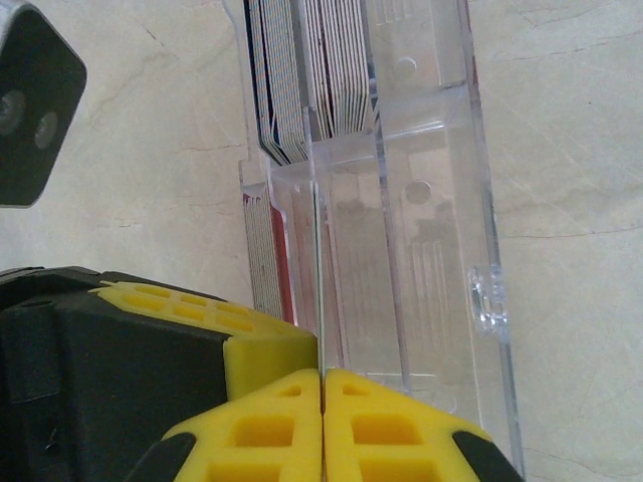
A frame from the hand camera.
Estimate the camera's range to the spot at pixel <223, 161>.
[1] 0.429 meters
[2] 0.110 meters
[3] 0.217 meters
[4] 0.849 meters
3
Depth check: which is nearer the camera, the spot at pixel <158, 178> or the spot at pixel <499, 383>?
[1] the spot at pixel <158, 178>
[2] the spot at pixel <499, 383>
2
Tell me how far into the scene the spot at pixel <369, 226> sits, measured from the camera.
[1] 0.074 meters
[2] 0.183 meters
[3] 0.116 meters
2
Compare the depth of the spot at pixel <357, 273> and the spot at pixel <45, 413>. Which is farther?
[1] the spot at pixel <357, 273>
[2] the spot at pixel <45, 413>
1
